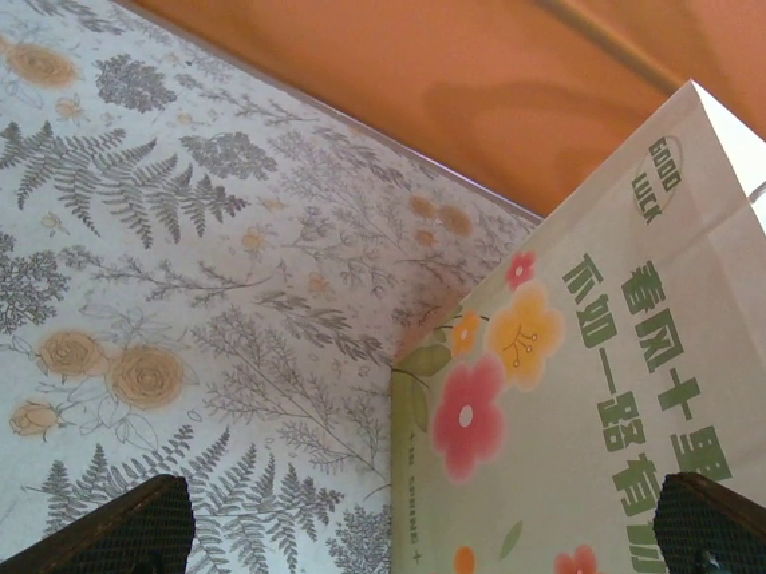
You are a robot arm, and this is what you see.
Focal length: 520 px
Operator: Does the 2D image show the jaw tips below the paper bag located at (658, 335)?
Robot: yes
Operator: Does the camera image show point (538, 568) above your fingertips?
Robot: no
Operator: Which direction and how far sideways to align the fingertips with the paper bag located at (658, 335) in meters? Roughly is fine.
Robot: right: 0.08
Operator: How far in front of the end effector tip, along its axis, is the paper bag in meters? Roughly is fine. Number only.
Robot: 0.09
